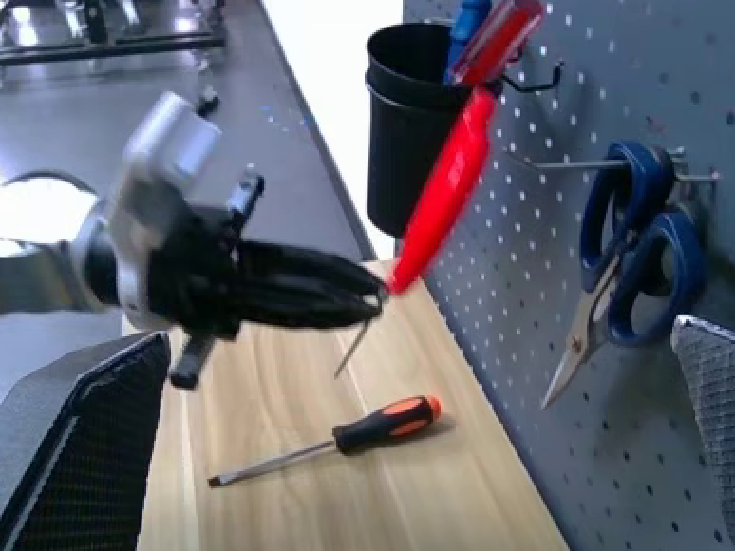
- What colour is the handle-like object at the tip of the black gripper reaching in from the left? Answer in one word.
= Red
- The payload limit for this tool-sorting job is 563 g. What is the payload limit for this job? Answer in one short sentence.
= The payload limit is 563 g.
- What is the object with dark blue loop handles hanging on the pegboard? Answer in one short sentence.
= It is a pair of scissors.
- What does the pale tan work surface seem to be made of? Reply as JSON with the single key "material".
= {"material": "wood"}
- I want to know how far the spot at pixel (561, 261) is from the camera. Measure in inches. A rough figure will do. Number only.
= 18
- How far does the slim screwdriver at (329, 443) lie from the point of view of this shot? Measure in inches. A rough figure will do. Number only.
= 22
